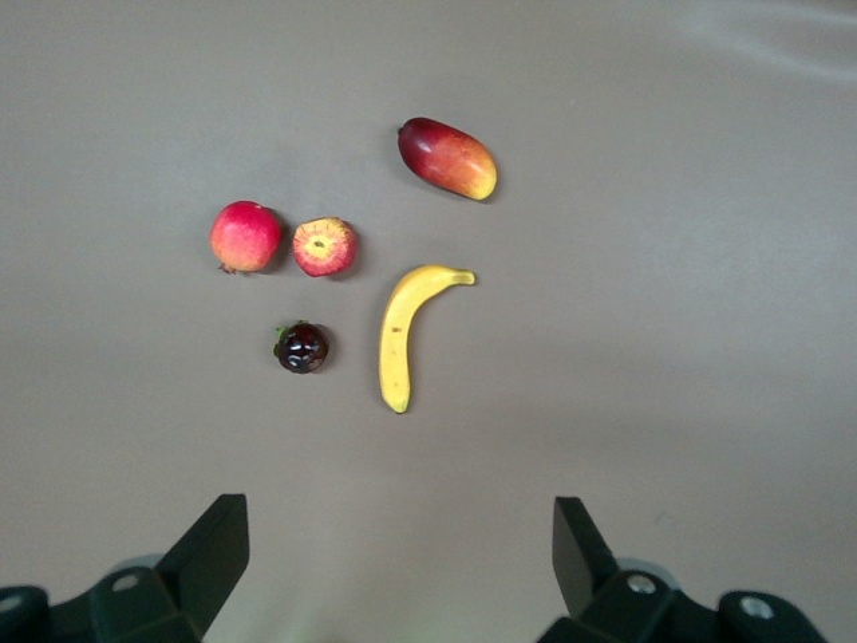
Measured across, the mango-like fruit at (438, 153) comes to 64 mm.
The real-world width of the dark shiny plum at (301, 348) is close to 59 mm.
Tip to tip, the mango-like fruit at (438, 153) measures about 116 mm.
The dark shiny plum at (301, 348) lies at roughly 599 mm from the camera.
